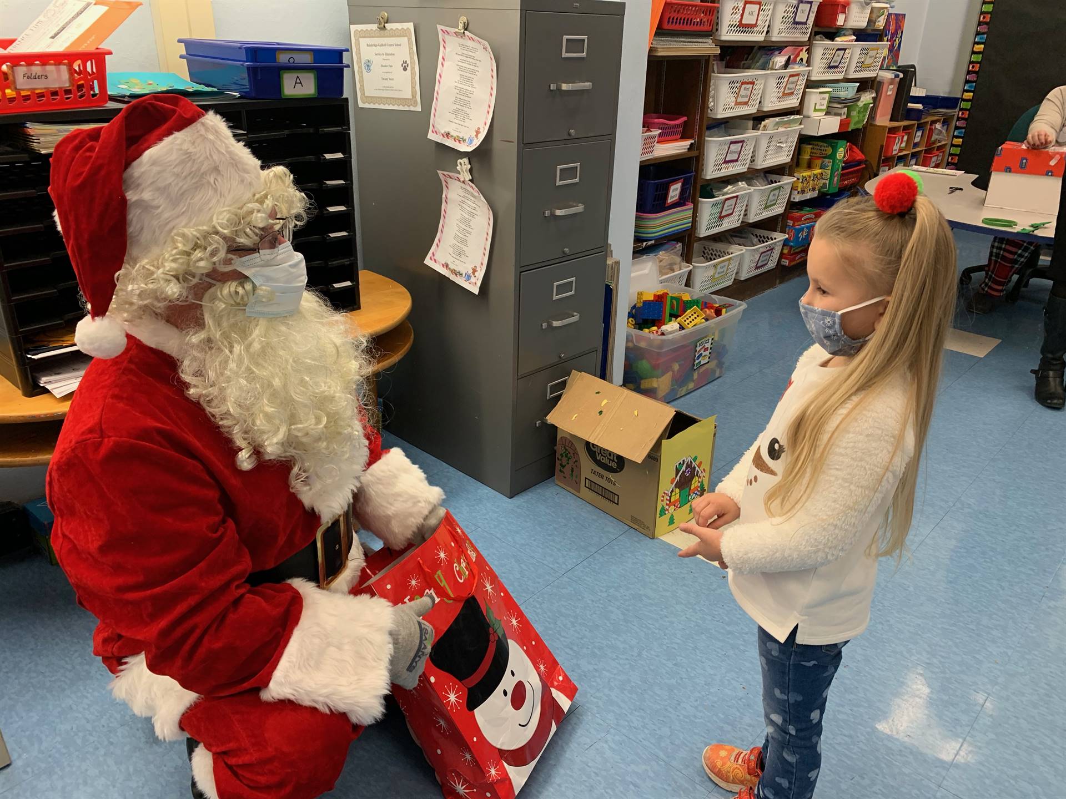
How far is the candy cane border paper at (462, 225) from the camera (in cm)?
227.3
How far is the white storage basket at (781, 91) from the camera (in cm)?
380.7
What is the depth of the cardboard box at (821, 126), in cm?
418.0
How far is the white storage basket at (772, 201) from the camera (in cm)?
410.5
